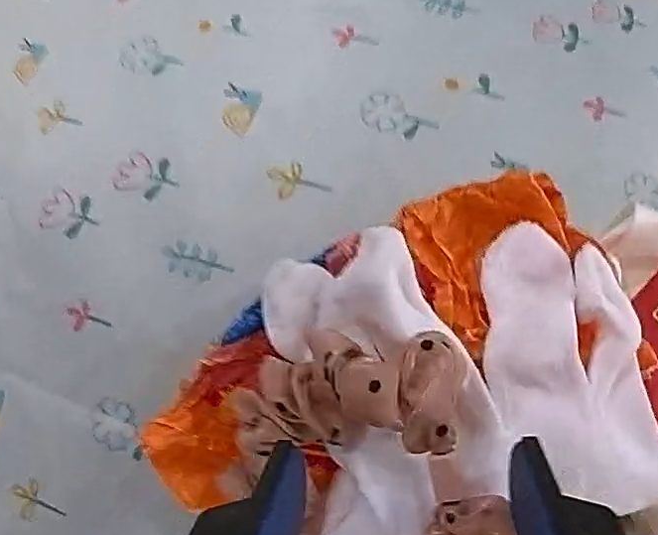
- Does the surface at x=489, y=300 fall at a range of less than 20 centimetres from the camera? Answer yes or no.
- yes
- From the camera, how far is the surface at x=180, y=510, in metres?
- approx. 0.174 metres
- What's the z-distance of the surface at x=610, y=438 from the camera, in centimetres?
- approx. 13.1 centimetres
